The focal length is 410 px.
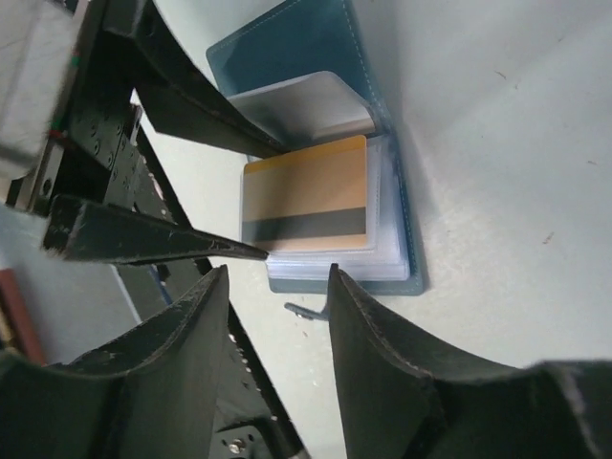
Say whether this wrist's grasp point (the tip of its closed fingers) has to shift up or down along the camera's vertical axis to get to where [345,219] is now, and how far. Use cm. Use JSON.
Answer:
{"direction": "up", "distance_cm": 2.2}

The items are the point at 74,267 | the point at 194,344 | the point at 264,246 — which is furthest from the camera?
the point at 74,267

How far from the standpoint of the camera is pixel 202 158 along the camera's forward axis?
11.64 inches

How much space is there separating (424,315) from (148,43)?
0.588 ft

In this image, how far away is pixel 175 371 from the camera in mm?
68

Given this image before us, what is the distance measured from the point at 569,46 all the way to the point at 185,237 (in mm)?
170

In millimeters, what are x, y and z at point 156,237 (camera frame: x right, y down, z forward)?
(-63, 3, 171)

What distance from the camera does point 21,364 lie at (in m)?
0.033

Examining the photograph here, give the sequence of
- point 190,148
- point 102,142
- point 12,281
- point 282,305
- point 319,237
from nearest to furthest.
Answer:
point 102,142 < point 319,237 < point 282,305 < point 190,148 < point 12,281

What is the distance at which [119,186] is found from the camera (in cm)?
19.5

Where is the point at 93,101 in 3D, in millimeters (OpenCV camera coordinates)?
(-78, -47, 146)

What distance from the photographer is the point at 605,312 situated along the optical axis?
0.170 m

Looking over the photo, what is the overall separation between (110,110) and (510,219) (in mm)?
175

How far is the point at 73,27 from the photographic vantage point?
93mm

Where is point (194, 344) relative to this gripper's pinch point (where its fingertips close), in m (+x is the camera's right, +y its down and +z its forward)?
(-0.012, 0.007, -0.067)

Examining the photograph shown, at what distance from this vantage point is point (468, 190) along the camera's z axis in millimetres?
191

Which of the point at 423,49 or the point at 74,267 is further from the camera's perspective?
the point at 74,267

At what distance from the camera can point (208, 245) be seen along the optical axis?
19.5 cm

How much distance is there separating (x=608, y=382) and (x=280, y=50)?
211 mm

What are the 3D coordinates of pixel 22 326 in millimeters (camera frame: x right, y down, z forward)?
(-430, 147, 596)

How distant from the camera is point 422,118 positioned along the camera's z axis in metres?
0.196

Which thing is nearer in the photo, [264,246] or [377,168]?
[377,168]

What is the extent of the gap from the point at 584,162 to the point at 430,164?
0.060 metres

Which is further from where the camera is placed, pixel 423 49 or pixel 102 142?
pixel 423 49

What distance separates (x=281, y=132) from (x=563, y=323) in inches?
6.37

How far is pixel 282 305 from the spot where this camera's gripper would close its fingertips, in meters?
0.135

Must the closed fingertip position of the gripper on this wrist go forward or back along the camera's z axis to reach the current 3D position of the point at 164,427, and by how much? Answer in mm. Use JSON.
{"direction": "back", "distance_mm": 87}
